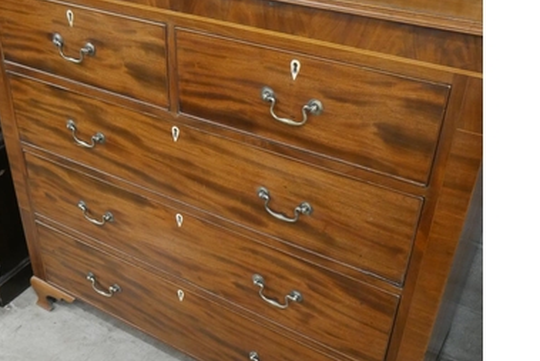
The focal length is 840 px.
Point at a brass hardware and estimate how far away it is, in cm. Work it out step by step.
Pixel: (305, 110)
Edges: (261, 99), (318, 114)
Apparent size = sqrt((318 - 261)**2 + (114 - 99)**2) = 59 px
True size ~ 10.7 cm
Distance from the camera = focal length * true size / apparent size = 840 * 10.7 / 59 = 152.3 cm
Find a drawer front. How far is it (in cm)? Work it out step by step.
Pixel: (227, 177)
Edges: (13, 100), (412, 243)
Apparent size = sqrt((412 - 13)**2 + (243 - 100)**2) = 424 px
True size ~ 86.9 cm
Distance from the camera = focal length * true size / apparent size = 840 * 86.9 / 424 = 172.2 cm
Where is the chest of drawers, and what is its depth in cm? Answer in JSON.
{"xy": [247, 157], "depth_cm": 167.5}
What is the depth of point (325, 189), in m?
1.607
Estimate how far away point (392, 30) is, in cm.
140.6
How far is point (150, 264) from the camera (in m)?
2.036
